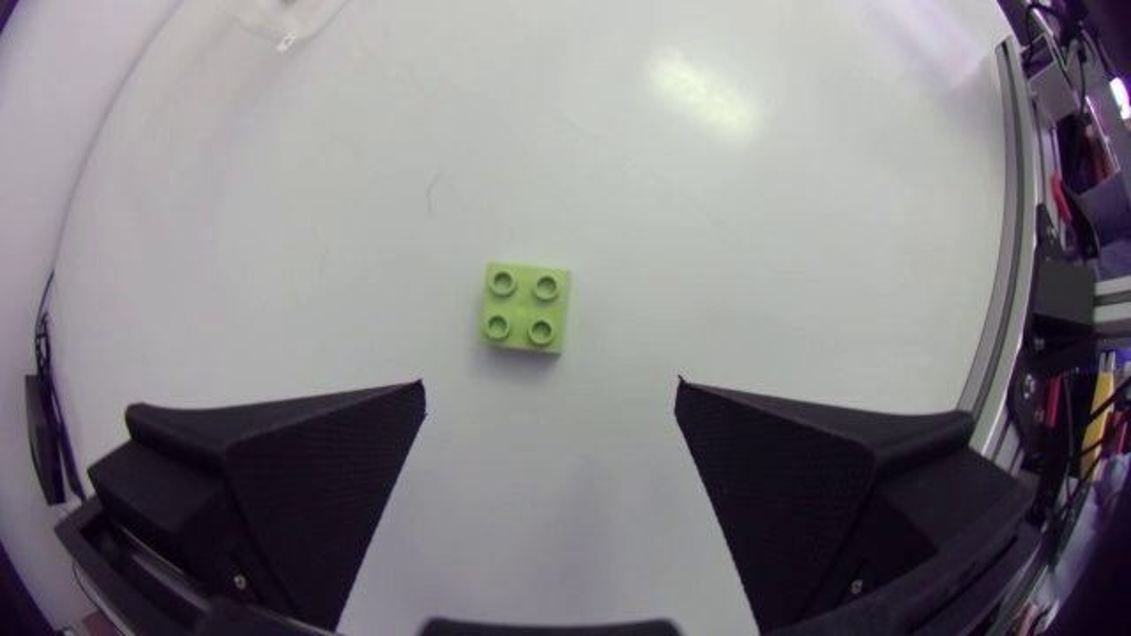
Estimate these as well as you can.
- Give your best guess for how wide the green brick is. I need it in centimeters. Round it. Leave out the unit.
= 3
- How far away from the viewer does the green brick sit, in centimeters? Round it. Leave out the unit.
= 15
